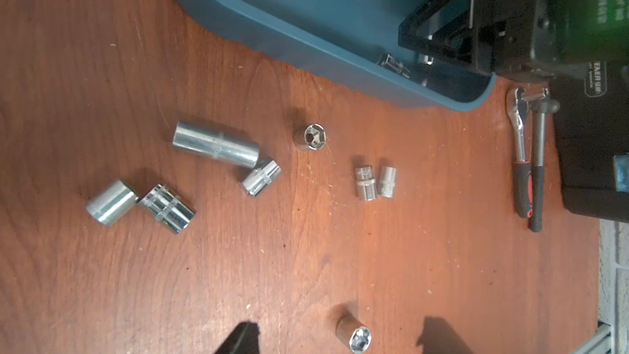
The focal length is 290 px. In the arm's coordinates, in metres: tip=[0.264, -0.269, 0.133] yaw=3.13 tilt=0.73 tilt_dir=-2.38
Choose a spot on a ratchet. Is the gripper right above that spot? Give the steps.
Ratchet: pixel (519, 140)
Spot straight below the gripper: (249, 243)
Error right in the image ~ 0.326 m
Error up in the image ~ 0.078 m
Image right, in the arm's axes = (cos(yaw), sin(yaw)) = (cos(3.13), sin(3.13)) = (-1.000, 0.012)
Image up, in the arm's axes = (-sin(yaw), cos(yaw)) = (-0.012, -1.000)
Move = error right * image right + error up * image up = 0.326 * (-1.000, 0.012) + 0.078 * (-0.012, -1.000) = (-0.327, -0.074) m
Goal = tip + move = (0.264, -0.269) + (-0.327, -0.074) = (-0.063, -0.343) m
Length of the move = sqrt((-0.327)**2 + (-0.074)**2) = 0.335 m
Lined up (within 0.02 m)? 0.335 >= 0.02, so no
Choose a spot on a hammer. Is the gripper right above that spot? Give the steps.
Hammer: pixel (538, 166)
Spot straight below the gripper: (249, 243)
Error right in the image ~ 0.366 m
Error up in the image ~ 0.047 m
Image right, in the arm's axes = (cos(yaw), sin(yaw)) = (cos(3.13), sin(3.13)) = (-1.000, 0.012)
Image up, in the arm's axes = (-sin(yaw), cos(yaw)) = (-0.012, -1.000)
Move = error right * image right + error up * image up = 0.366 * (-1.000, 0.012) + 0.047 * (-0.012, -1.000) = (-0.367, -0.043) m
Goal = tip + move = (0.264, -0.269) + (-0.367, -0.043) = (-0.103, -0.312) m
Length of the move = sqrt((-0.367)**2 + (-0.043)**2) = 0.370 m
Lined up (within 0.02 m)? 0.370 >= 0.02, so no
